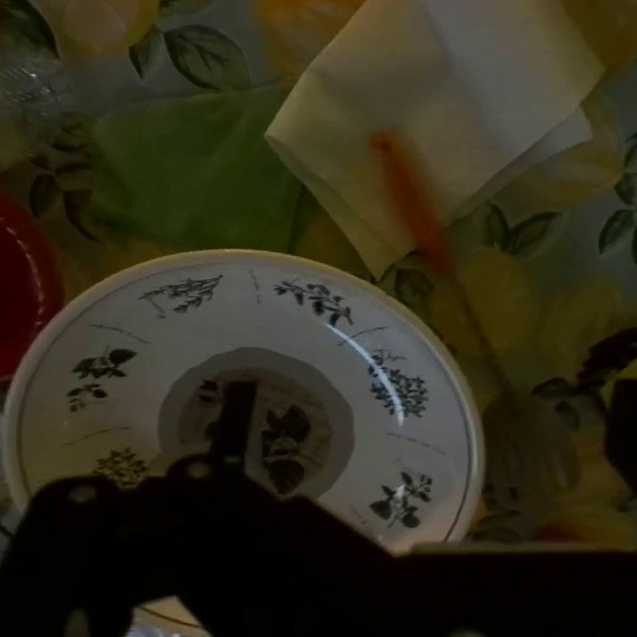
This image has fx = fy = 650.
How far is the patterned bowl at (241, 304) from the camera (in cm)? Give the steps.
Real size ≈ 29.1 cm
Edges: (19, 368), (478, 416)
Size in the image = sqrt((478 - 19)^2 + (416 - 368)^2) = 462 px
Distance from the camera = focal length * real size / size in the image = 650 * 29.1 / 462 = 40.9 cm
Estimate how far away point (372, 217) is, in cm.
42.8
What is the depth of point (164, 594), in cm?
11.5
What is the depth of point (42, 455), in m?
0.444
